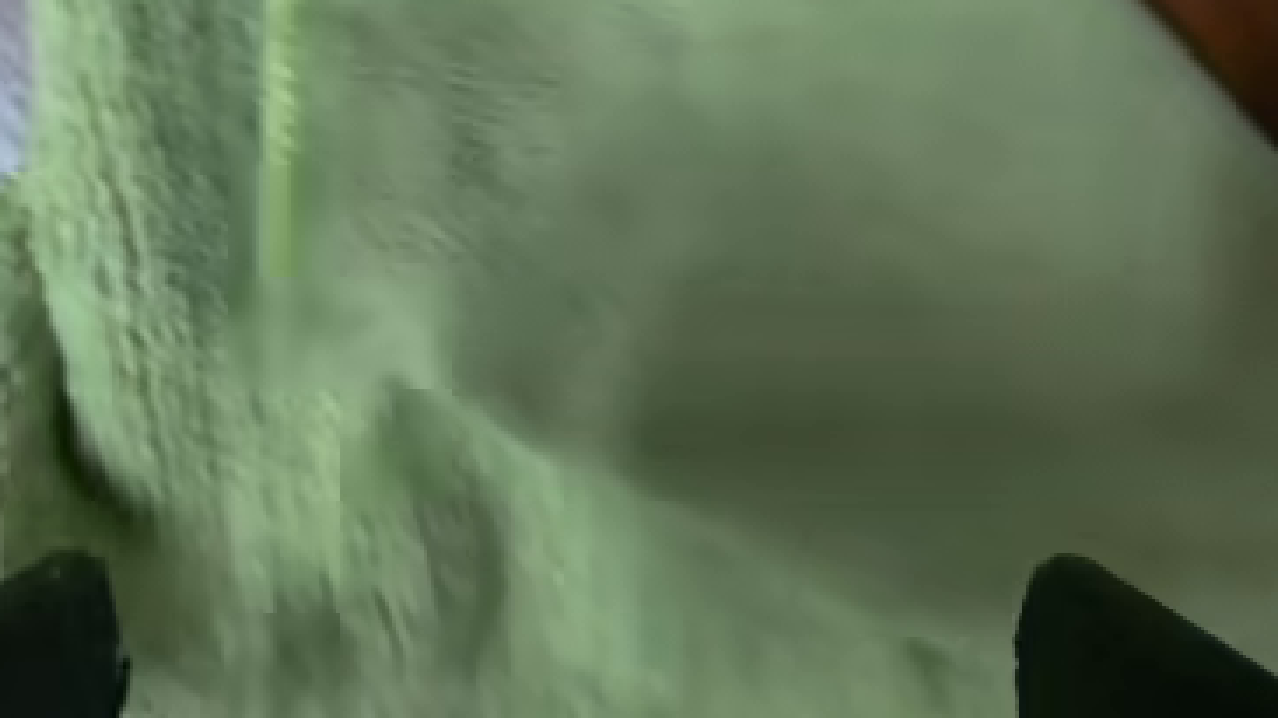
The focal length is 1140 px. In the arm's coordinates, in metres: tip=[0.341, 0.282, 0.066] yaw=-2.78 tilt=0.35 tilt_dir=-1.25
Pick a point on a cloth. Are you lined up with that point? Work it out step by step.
Cloth: at (600, 271)
Going straight down, the gripper lands at: (547, 420)
Error right in the image ≈ 0.008 m
Error up in the image ≈ 0.023 m
Image right, in the arm's axes = (cos(yaw), sin(yaw)) = (cos(-2.78), sin(-2.78)) = (-0.935, -0.354)
Image up, in the arm's axes = (-sin(yaw), cos(yaw)) = (0.354, -0.935)
Move = error right × image right + error up × image up = 0.008 × (-0.935, -0.354) + 0.023 × (0.354, -0.935) = (0.001, -0.024) m
Target = tip + move = (0.341, 0.282) + (0.001, -0.024) = (0.342, 0.258) m
Distance to move = √(0.001² + (-0.024)²) = 0.024 m
Lined up (within 0.02 m)? 0.024 ≥ 0.02, so no
